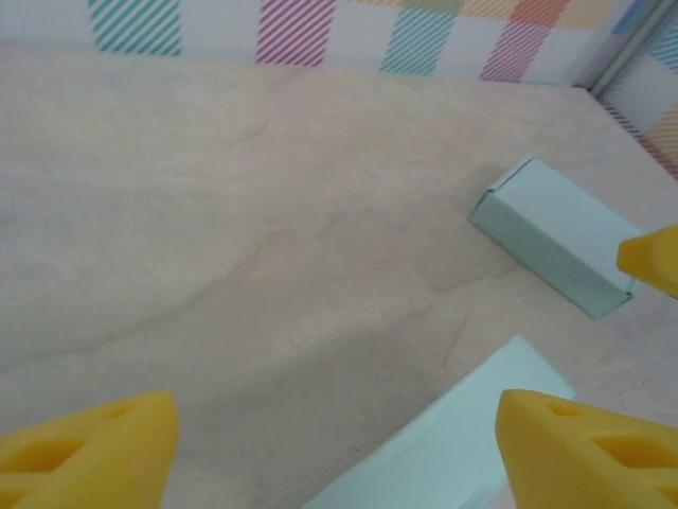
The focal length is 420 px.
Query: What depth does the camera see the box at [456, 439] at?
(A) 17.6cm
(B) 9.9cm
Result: (A)
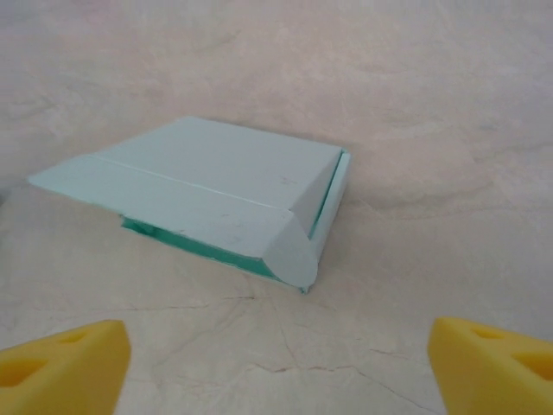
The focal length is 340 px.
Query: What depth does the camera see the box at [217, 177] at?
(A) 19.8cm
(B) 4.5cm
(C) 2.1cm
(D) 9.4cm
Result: (A)
